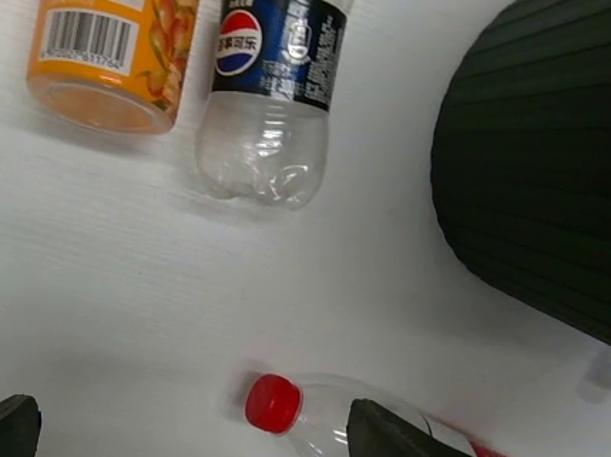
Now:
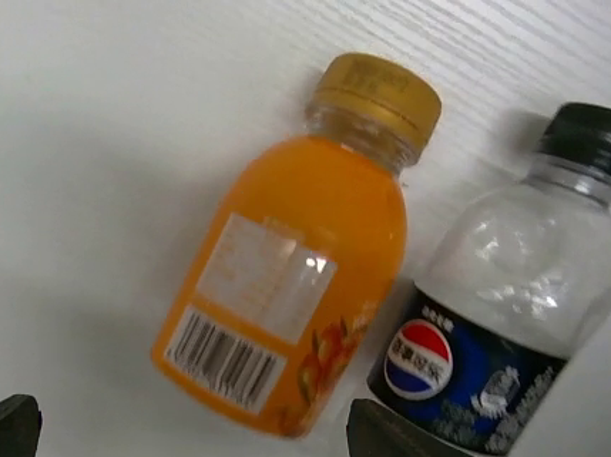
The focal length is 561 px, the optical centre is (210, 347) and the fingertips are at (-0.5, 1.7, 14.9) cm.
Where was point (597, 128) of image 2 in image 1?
out of view
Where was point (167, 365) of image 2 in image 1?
[44, 64]
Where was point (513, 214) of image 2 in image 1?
out of view
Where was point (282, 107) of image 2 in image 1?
out of view
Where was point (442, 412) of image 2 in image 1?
[264, 71]
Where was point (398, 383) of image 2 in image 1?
[227, 69]
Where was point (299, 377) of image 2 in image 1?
[152, 42]
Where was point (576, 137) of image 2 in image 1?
out of view
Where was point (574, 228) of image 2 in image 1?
out of view
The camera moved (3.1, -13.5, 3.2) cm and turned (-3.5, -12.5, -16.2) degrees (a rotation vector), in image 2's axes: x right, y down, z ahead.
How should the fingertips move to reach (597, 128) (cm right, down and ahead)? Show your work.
Match in image 1: out of view, so can't triangulate
Depth by eye ≈ 16.4 cm
Right of the camera ≈ 11.5 cm
Down from the camera ≈ -6.5 cm
Offset = (right, down, depth) − fingertips = (11.5, -6.5, 16.4) − (-0.5, 1.7, 14.9) = (12.0, -8.2, 1.5) cm
Between the fingers? no
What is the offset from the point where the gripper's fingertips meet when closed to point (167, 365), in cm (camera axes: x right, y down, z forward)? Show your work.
Match in image 1: (44, 64)
Lens distortion: small
Corrected for the turn = (44, 64) rotated by (3.5, 12.5, 16.2) degrees = (256, 9)
Parallax in y = 9 − 365 = -356 px
Pixels from centre = 9 − 347 = -338 px
Depth = (focal length × move down − pixels from centre × move ahead) ÷ parallax = (561 × (-13.5) − (-338) × 3.2) ÷ (-356) = (-7573.5 − (-1081.6)) ÷ (-356) = -6491.9 ÷ (-356) = 18.2 cm
Right of the camera = (x − centre x) × depth ÷ focal length = (167 − 210) × 18.2 ÷ 561 = -1.4 cm
Down from the camera = (y − centre y) × depth ÷ focal length = (365 − 347) × 18.2 ÷ 561 = 0.6 cm
Offset = (right, down, depth) − fingertips = (-1.4, 0.6, 18.2) − (-0.5, 1.7, 14.9) = (-0.9, -1.1, 3.3) cm
Between the fingers? no
